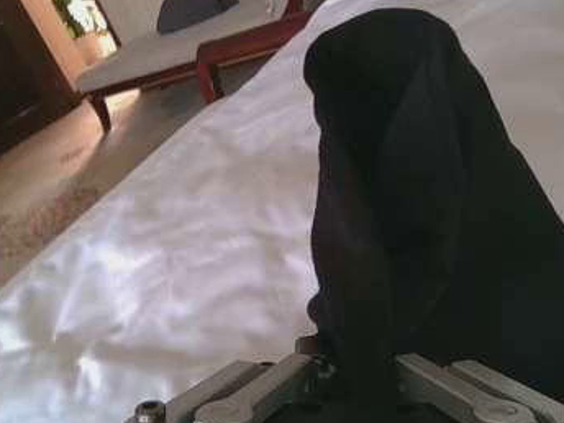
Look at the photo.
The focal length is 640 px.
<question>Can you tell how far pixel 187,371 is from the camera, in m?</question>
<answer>About 0.476m</answer>
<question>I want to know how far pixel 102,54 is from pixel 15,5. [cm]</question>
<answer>About 73.0cm</answer>
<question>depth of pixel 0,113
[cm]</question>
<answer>About 469.3cm</answer>
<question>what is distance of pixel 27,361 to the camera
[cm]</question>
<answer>About 58.4cm</answer>
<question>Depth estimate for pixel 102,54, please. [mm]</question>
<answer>About 5246mm</answer>
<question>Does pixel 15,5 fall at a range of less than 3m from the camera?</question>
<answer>No</answer>
